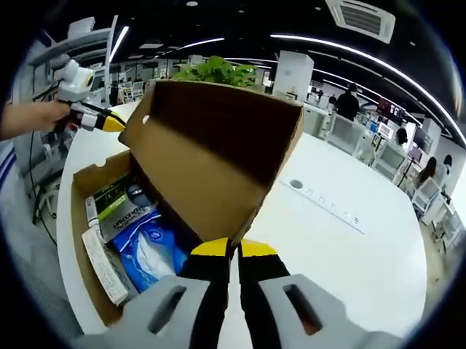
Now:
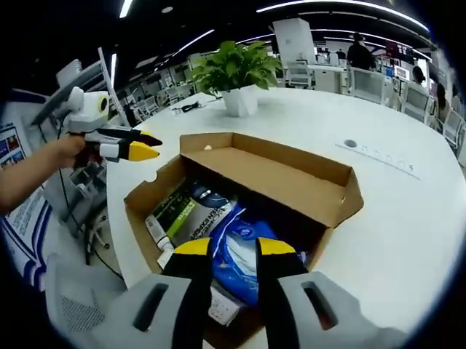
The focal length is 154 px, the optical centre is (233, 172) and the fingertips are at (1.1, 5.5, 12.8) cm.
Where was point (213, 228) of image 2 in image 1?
[130, 223]
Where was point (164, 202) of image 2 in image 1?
[105, 188]
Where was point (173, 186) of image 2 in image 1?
[116, 177]
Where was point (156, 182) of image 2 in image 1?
[103, 168]
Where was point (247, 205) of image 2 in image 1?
[162, 212]
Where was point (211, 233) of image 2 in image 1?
[127, 226]
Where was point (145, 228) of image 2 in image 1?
[84, 206]
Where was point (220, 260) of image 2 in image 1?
[129, 251]
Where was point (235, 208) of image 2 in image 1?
[153, 212]
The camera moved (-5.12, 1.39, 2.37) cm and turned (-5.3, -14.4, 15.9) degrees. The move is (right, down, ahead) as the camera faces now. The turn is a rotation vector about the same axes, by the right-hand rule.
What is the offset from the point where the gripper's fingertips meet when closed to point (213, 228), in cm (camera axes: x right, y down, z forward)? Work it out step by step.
Same point in image 1: (130, 223)
Lens distortion: too large to triangulate
Depth ≈ 19.8 cm
Right of the camera ≈ -2.7 cm
Down from the camera ≈ 7.6 cm
From the fingertips = (right, down, depth) − fingertips = (-2.7, 7.6, 19.8) − (1.1, 5.5, 12.8) = (-3.8, 2.1, 7.0) cm
Would the fingertips close on that exact spot? no
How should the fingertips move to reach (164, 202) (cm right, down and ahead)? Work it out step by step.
Same point in image 1: (105, 188)
Lens distortion: too large to triangulate
Depth ≈ 29.0 cm
Right of the camera ≈ -14.3 cm
Down from the camera ≈ 6.2 cm
From the fingertips = (right, down, depth) − fingertips = (-14.3, 6.2, 29.0) − (1.1, 5.5, 12.8) = (-15.4, 0.7, 16.2) cm
Would the fingertips close on that exact spot? no
